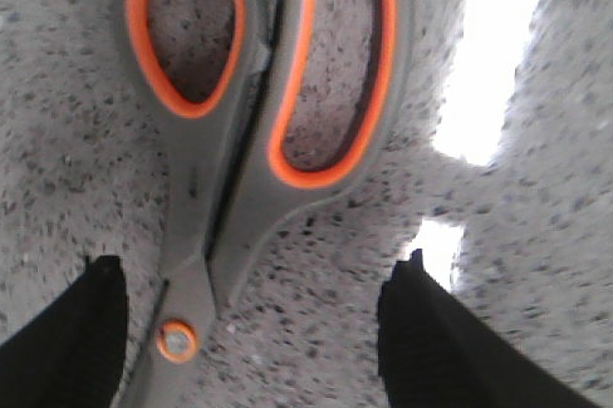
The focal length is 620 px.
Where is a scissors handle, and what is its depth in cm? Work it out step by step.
Position in the image: (271, 190)
Edge pixels: (260, 108), (385, 141)
Apparent size = sqrt((385 - 260)^2 + (141 - 108)^2) = 129 px
Physical size ≈ 3.4 cm
Distance = focal length * physical size / apparent size = 620 * 3.4 / 129 = 16.3 cm
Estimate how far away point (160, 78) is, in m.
0.168
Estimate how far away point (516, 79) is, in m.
0.162
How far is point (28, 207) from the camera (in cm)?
18.3
